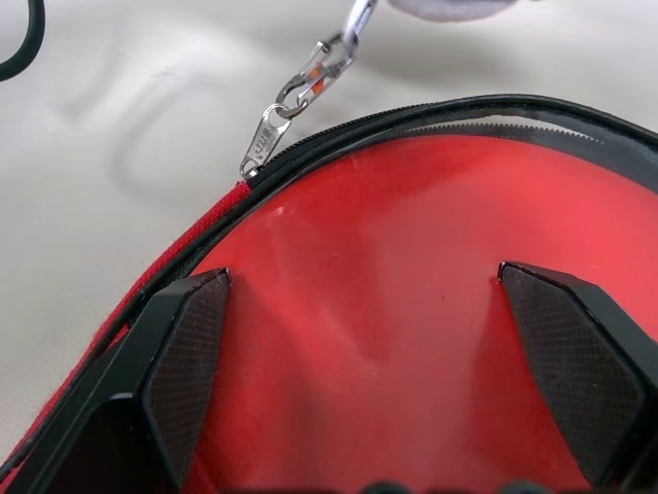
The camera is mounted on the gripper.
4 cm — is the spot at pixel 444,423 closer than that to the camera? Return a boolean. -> False
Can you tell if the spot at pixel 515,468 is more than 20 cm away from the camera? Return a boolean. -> False
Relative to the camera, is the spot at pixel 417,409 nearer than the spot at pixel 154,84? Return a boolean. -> True
